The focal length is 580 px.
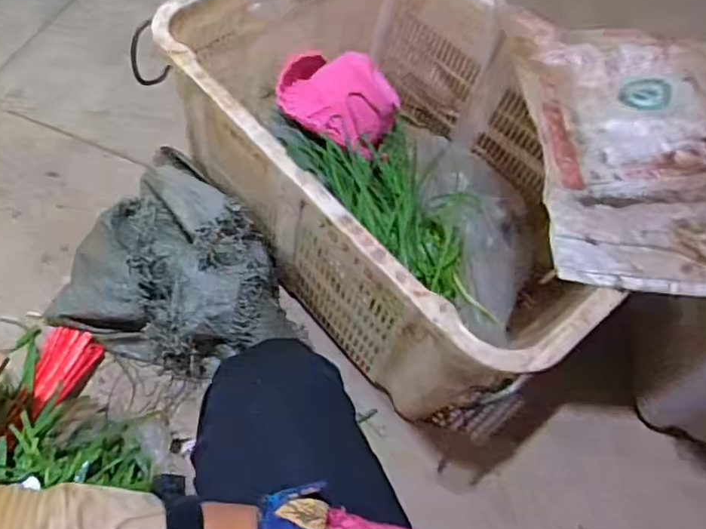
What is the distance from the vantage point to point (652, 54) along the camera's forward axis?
88.4 cm

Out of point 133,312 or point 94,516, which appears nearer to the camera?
point 94,516

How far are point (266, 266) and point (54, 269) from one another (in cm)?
39.3

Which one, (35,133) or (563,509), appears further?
(35,133)

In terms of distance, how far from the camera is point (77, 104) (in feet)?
3.898

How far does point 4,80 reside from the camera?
3.876 feet

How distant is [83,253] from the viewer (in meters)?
0.946

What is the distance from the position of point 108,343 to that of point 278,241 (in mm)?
327

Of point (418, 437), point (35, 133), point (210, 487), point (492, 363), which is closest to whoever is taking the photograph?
point (210, 487)

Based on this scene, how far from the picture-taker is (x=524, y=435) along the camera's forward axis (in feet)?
3.135

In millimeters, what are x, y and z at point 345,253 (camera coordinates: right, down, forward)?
(-14, -15, 746)

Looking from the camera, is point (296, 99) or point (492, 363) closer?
point (492, 363)

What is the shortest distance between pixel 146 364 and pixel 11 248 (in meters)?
0.340

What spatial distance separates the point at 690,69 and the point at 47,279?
103.1 cm

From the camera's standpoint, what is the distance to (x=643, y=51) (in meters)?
0.890

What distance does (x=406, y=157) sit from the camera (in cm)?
102.6

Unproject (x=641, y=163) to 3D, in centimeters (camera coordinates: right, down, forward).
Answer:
(35.8, -13.3, 81.3)

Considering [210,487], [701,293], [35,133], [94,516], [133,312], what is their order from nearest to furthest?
[94,516] < [210,487] < [701,293] < [133,312] < [35,133]

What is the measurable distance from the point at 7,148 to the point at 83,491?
1.010 meters

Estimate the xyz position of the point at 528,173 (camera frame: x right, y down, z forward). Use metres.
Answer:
(0.287, -0.157, 1.049)

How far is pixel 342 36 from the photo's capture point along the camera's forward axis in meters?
1.145

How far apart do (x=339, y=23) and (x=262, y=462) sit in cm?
91.3

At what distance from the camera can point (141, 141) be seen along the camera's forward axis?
119.1cm
